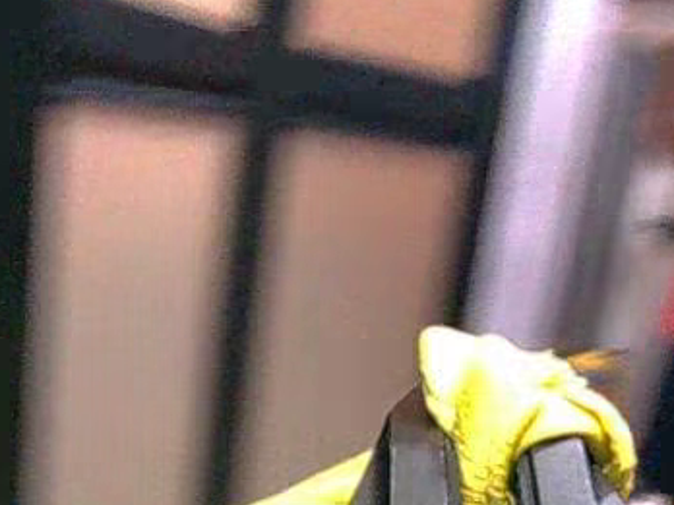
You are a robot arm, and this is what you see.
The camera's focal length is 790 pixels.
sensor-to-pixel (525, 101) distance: 106.0 cm
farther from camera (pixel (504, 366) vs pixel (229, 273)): pixel (229, 273)
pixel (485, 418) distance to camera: 8.4 cm
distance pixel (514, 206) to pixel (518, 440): 103.9 cm
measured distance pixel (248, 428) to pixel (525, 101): 56.7 cm
